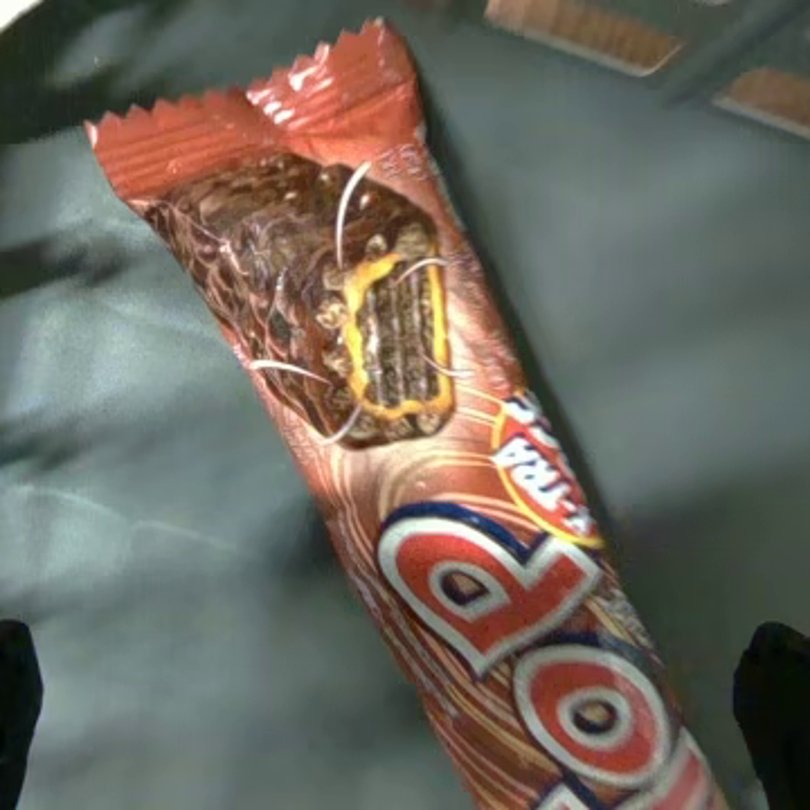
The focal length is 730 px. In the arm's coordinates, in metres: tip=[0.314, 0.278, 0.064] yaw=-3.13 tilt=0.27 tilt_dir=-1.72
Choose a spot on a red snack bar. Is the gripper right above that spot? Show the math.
Red snack bar: at (277, 176)
Where the gripper would land: (372, 566)
Error right in the image ≈ -0.015 m
Error up in the image ≈ 0.064 m
Image right, in the arm's axes = (cos(yaw), sin(yaw)) = (cos(-3.13), sin(-3.13)) = (-1.000, -0.012)
Image up, in the arm's axes = (-sin(yaw), cos(yaw)) = (0.012, -1.000)
Move = error right · image right + error up · image up = -0.015 · (-1.000, -0.012) + 0.064 · (0.012, -1.000) = (0.016, -0.064) m
Target = tip + move = (0.314, 0.278) + (0.016, -0.064) = (0.330, 0.214) m
Distance to move = √(0.016² + (-0.064)²) = 0.066 m
Lined up (within 0.02 m)? 0.066 ≥ 0.02, so no
